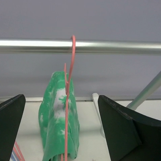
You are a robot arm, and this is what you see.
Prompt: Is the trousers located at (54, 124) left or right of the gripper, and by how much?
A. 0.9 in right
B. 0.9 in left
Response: B

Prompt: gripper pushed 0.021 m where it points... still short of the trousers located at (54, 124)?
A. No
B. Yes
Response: B

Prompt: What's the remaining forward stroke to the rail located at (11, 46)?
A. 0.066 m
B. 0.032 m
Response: A

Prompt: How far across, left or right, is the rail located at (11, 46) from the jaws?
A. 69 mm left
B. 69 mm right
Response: A

